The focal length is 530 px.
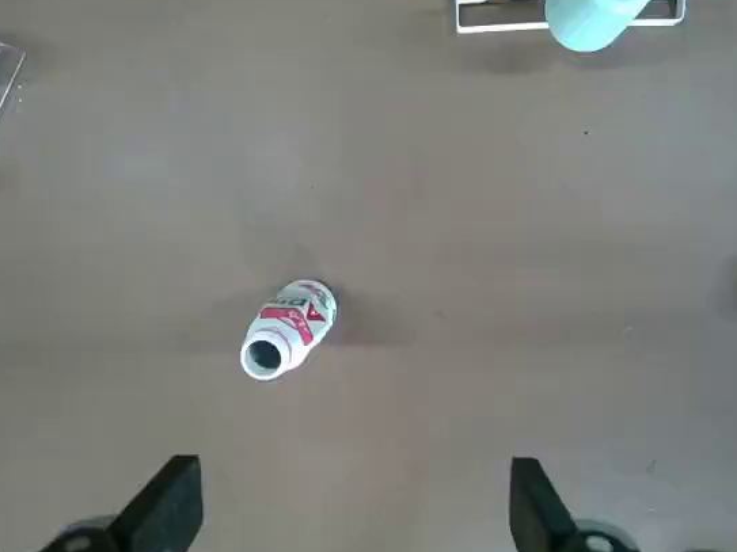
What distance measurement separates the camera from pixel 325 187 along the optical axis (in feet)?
1.917

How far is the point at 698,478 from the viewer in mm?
604

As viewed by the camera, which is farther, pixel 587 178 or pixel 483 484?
pixel 483 484

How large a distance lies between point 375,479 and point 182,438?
24.1cm

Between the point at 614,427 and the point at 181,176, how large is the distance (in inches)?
22.62

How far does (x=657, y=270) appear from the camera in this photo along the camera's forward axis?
22.47 inches

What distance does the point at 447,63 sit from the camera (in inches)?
21.85

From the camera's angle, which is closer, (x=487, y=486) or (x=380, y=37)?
(x=380, y=37)

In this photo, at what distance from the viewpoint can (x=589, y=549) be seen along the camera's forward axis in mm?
98

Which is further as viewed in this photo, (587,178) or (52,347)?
(52,347)

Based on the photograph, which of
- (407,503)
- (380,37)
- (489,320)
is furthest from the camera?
(407,503)

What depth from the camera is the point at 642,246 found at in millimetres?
568

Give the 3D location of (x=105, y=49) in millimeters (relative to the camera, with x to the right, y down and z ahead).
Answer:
(-282, -243, 579)

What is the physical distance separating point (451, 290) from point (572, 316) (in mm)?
140

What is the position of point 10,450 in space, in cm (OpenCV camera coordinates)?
(-44.9, 22.0, 66.4)

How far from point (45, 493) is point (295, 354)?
0.466 meters

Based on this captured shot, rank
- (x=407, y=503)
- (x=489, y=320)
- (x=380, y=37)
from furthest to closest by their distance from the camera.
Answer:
(x=407, y=503) → (x=489, y=320) → (x=380, y=37)

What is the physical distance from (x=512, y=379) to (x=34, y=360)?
0.571 m

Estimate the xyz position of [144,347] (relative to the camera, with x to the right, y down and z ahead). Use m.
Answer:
(-0.265, 0.085, 0.629)

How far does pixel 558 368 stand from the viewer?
0.596 meters

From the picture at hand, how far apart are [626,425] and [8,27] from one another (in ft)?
2.682

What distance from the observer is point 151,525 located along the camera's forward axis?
4.60 inches

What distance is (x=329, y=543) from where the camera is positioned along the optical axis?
0.651 metres
